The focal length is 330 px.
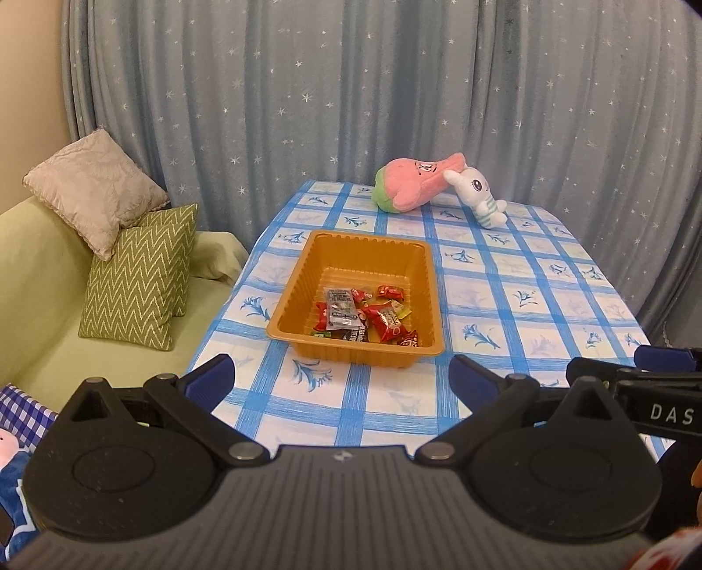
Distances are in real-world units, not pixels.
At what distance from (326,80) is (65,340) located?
1.213 metres

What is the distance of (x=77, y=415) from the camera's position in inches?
2.44

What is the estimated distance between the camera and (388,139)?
3.203ft

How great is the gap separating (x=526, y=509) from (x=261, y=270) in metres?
0.585

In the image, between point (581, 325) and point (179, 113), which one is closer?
point (581, 325)

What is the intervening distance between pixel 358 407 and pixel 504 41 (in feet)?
3.380

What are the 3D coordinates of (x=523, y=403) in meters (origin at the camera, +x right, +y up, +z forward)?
(0.050, -0.035, 0.075)

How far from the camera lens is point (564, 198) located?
37.20 inches

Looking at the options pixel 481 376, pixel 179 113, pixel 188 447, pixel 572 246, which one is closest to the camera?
pixel 188 447

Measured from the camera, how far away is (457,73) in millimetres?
742

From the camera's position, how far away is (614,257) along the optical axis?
104.3 centimetres

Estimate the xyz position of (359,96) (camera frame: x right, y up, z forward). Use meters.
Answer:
(0.054, 0.542, 0.874)

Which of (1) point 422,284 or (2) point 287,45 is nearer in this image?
(1) point 422,284

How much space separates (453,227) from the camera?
769 mm

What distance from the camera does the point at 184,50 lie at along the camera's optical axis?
83.0 centimetres

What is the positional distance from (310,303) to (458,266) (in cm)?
31.3

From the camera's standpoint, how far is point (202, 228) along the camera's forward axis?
125.3 centimetres
